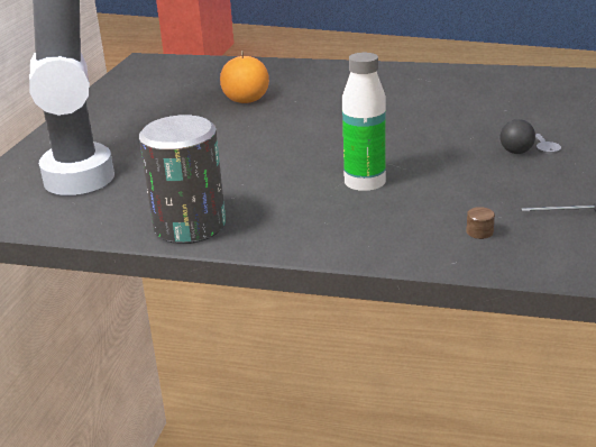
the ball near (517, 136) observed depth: 93 cm
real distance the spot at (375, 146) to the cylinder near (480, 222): 15 cm
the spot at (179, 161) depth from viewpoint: 76 cm
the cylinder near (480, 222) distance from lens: 78 cm
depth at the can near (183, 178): 77 cm
